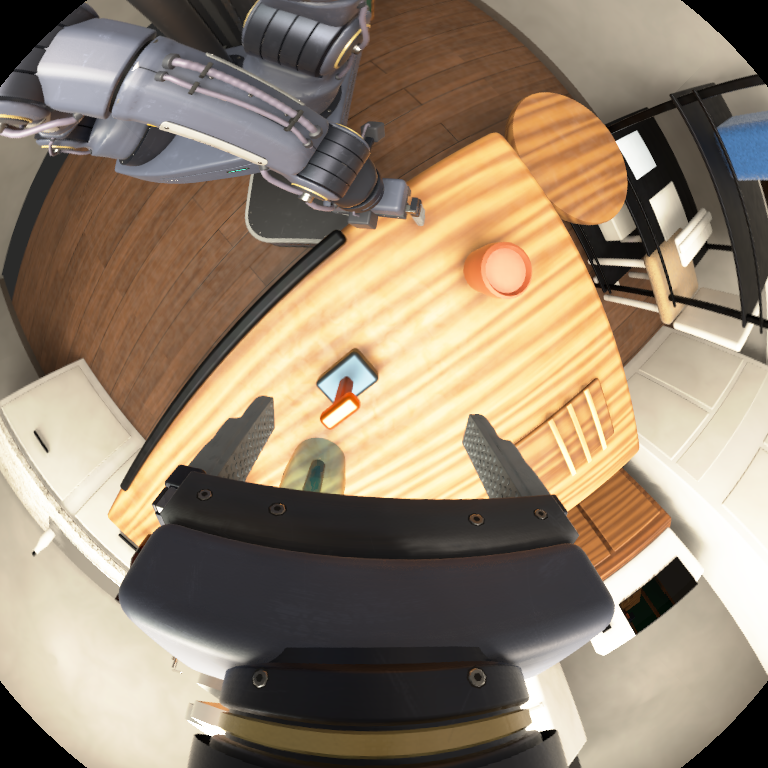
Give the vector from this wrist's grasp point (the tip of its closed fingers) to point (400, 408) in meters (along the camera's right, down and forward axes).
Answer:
(0.039, 0.026, 0.398)

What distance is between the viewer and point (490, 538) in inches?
2.42

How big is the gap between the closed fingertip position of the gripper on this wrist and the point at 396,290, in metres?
0.368

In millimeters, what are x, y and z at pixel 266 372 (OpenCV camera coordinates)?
(-223, -22, 524)

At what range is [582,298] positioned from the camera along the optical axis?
491 mm

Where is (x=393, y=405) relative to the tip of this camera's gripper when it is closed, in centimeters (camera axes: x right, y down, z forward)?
(2.5, 2.0, 39.5)

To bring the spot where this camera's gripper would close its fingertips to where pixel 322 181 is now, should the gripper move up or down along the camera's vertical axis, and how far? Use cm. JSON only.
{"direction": "up", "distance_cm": 20.6}

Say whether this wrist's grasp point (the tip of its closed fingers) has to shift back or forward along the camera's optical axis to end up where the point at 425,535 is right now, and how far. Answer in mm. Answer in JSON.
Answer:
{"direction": "back", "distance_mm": 100}

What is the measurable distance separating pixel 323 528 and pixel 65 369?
242.6 centimetres

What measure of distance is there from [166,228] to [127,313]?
0.583 meters

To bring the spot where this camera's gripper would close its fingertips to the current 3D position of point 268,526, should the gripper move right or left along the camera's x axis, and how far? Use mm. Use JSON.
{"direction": "left", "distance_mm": 19}

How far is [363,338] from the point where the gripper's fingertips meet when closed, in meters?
0.363

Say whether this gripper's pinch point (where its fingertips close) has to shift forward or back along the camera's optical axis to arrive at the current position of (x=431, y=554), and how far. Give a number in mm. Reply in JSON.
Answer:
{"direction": "back", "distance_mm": 105}

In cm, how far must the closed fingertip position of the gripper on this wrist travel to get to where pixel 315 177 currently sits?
22.2

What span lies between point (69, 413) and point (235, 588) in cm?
219.4

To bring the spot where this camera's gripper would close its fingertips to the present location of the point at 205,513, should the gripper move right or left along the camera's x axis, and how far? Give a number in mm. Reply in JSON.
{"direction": "left", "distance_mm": 36}

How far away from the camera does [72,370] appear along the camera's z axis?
1.189 meters

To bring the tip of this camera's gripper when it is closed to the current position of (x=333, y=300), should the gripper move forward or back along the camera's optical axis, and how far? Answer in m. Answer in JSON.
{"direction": "forward", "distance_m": 0.321}

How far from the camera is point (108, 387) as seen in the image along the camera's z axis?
1.424 m

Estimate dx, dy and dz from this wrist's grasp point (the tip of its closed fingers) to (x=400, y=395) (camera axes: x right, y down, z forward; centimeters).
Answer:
(3.8, 0.0, 38.8)
